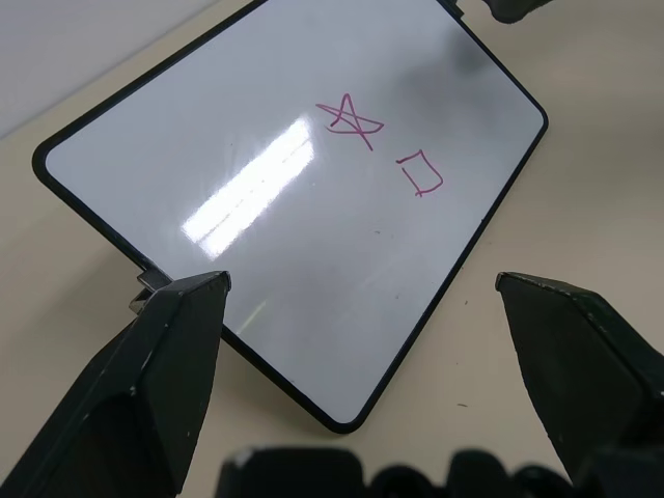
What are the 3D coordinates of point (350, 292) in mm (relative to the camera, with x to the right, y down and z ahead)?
(9, 21, 212)

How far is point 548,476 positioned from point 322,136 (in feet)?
0.651

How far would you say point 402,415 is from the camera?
216 millimetres

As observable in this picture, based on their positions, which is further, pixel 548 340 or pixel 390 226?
pixel 390 226

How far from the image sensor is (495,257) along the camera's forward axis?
0.854 feet

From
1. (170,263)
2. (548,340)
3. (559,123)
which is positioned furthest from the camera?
(559,123)

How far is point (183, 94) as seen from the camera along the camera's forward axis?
8.07 inches

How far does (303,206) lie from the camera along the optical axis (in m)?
0.214

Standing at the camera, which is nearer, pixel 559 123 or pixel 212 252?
pixel 212 252

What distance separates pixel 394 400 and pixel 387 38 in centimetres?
22.3

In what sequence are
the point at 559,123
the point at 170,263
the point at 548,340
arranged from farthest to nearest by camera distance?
the point at 559,123
the point at 170,263
the point at 548,340

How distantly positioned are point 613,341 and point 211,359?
0.077m

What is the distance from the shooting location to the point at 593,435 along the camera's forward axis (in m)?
0.068

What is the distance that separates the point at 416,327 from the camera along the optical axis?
8.67 inches

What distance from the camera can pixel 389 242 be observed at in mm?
227

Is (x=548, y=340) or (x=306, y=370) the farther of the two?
(x=306, y=370)

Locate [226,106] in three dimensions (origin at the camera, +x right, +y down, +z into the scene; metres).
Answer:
(-0.055, -0.076, 0.213)

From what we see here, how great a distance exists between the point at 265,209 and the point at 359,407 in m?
0.109

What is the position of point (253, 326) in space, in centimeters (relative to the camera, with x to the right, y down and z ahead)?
(-3.6, 3.5, 19.2)

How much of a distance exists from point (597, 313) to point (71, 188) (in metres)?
0.193

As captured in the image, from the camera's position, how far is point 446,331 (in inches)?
9.36

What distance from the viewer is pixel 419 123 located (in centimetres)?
25.5

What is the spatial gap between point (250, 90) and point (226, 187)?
59 mm
